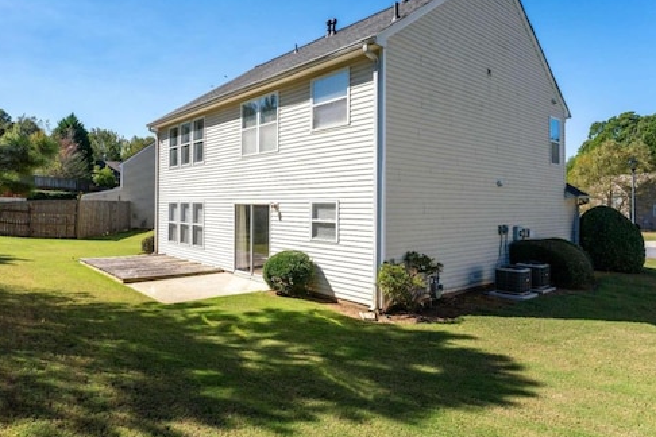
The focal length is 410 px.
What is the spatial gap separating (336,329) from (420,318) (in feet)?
5.82

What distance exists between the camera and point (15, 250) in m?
14.3

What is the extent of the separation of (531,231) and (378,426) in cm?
1042

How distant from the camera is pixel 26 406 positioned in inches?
139

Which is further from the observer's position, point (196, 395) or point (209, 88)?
point (209, 88)

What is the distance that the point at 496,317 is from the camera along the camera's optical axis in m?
8.11

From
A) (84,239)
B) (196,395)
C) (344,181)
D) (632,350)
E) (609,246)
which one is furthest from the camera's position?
(84,239)

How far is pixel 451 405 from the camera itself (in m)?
4.37

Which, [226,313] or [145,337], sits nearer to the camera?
[145,337]

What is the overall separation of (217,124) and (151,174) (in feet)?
46.2

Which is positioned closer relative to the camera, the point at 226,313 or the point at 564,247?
the point at 226,313

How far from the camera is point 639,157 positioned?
118ft

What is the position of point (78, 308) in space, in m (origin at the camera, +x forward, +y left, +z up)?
(7.18, 4.60, -1.65)

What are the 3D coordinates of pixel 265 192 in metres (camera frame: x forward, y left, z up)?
(10.59, 1.70, 0.71)

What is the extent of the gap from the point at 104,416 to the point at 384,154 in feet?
20.2

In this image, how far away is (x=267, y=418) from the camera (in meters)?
3.82

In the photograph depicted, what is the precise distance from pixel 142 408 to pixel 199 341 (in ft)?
7.03

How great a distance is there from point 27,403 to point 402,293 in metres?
5.90

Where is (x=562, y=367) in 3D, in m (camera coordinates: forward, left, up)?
(5.71, -3.02, -1.93)

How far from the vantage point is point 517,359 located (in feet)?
19.5

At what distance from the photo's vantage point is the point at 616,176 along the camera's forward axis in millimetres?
35955

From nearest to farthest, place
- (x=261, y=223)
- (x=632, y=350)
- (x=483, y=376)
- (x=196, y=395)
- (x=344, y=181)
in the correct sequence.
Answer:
(x=196, y=395)
(x=483, y=376)
(x=632, y=350)
(x=344, y=181)
(x=261, y=223)

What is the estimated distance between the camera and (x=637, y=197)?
36694mm
